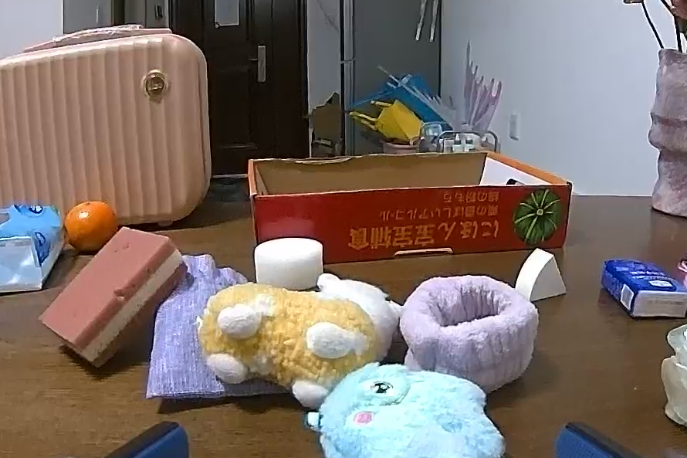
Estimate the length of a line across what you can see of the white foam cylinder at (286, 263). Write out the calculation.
Physical size ~ 5.9 cm
Opposite edges: (255, 263), (323, 263)
Size in pixels = 323 - 255 = 68 px
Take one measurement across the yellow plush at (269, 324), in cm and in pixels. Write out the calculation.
Physical size ~ 10.2 cm
Opposite edges: (206, 305), (380, 358)
Size in pixels = sqrt((380 - 206)**2 + (358 - 305)**2) = 182 px
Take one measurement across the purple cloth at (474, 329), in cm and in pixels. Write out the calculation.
Physical size ~ 8.2 cm
Opposite edges: (403, 308), (533, 348)
Size in pixels = sqrt((533 - 403)**2 + (348 - 308)**2) = 136 px
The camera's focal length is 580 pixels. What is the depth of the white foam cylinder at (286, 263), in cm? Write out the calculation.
Depth = focal length * physical size / size in pixels = 580 * 5.9 / 68 = 50.3 cm
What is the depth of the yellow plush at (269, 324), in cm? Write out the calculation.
Depth = focal length * physical size / size in pixels = 580 * 10.2 / 182 = 32.5 cm
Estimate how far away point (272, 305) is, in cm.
31.7
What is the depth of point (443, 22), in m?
3.004
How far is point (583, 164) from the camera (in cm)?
156.9
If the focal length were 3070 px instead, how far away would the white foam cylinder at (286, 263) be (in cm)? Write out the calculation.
Depth = focal length * physical size / size in pixels = 3070 * 5.9 / 68 = 266.4 cm
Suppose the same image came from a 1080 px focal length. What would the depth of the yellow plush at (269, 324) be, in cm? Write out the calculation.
Depth = focal length * physical size / size in pixels = 1080 * 10.2 / 182 = 60.5 cm
